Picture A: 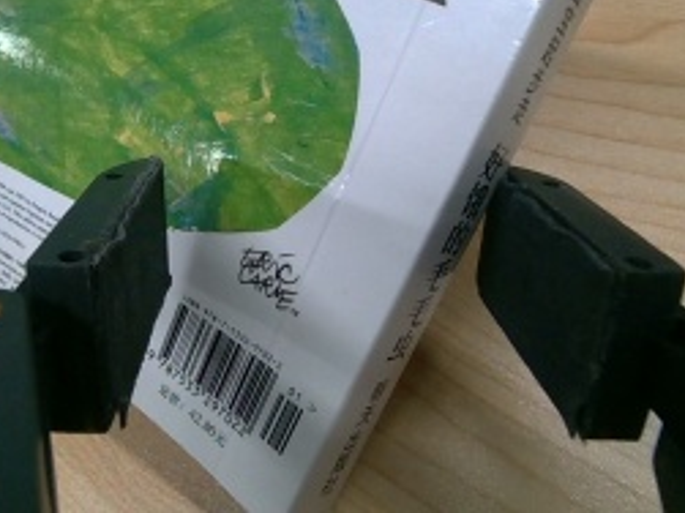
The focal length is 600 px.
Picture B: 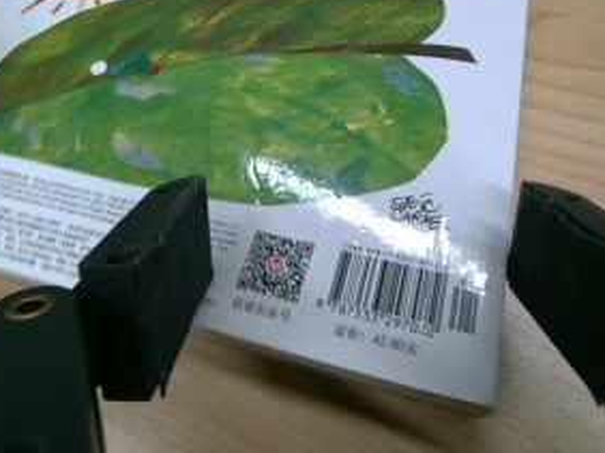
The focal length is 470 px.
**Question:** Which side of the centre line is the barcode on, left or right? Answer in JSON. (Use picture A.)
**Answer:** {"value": "left"}

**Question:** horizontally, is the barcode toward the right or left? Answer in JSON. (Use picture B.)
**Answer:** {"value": "right"}

